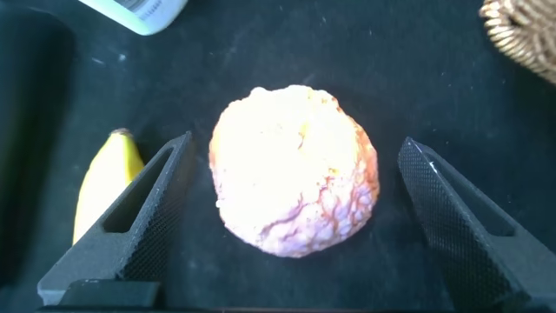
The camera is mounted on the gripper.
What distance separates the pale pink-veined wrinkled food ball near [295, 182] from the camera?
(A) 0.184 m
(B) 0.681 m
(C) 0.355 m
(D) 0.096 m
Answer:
D
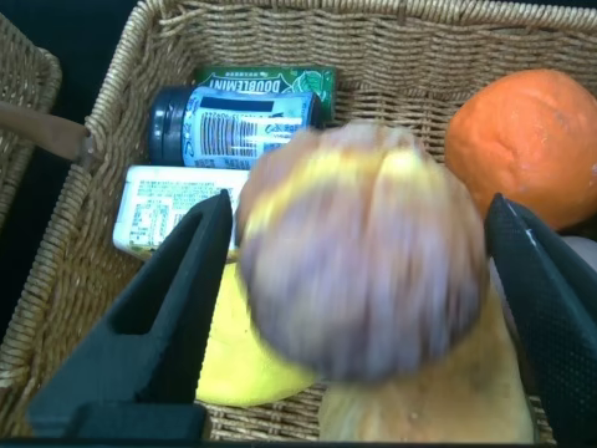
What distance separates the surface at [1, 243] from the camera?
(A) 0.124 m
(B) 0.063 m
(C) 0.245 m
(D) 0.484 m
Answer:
C
